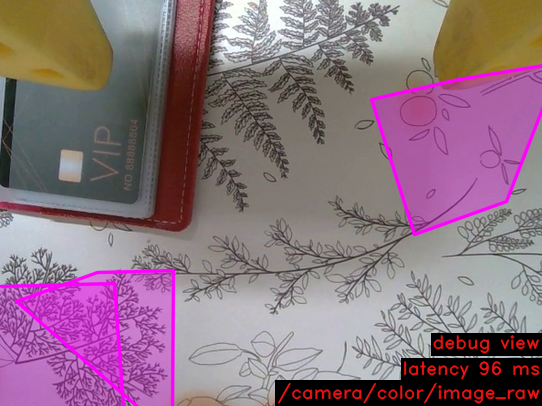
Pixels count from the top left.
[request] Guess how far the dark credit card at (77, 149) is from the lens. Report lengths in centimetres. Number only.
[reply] 12.4
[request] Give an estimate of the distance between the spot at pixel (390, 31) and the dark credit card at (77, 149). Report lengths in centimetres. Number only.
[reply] 11.9
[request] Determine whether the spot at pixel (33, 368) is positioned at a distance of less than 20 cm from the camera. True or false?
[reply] True
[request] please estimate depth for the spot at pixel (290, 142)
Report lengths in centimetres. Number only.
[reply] 13.0
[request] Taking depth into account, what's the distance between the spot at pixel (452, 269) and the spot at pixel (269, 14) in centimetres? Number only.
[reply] 11.4
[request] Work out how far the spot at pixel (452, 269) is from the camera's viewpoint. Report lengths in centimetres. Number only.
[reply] 12.8
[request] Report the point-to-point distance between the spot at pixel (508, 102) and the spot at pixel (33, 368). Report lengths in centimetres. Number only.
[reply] 20.6
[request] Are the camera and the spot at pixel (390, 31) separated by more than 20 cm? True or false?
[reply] False
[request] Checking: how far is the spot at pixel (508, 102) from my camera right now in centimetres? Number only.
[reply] 12.5
